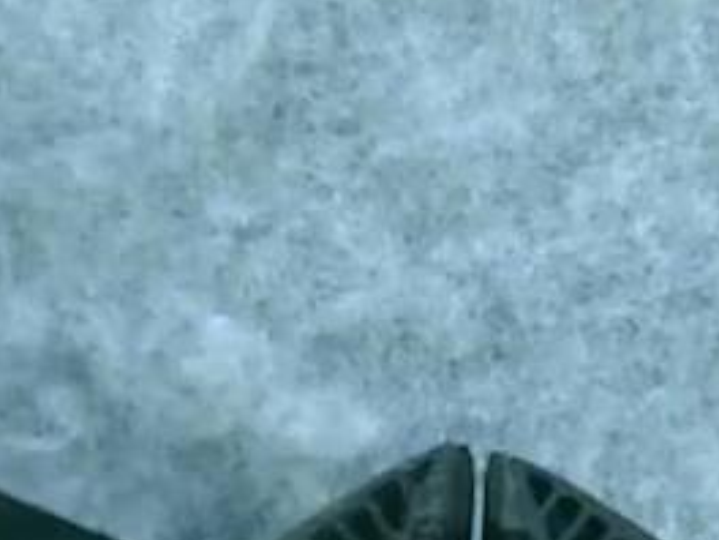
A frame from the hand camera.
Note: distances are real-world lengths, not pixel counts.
Kindly provide the distance between pixel (249, 467) and pixel (543, 339). ~1.4 inches
Kindly provide the distance between pixel (543, 415) and pixel (230, 61). ~2.2 inches
Kindly provide the distance between pixel (646, 473) and pixel (437, 347). ~1.1 inches
Checking: how far is pixel (230, 61) from my camera right now? ~6.0 inches
Is pixel (543, 415) more than 4.3 inches from where the picture was taken? (Y/N) Y
Where along the depth axis is pixel (151, 83), counting from the camera? ~6.1 inches
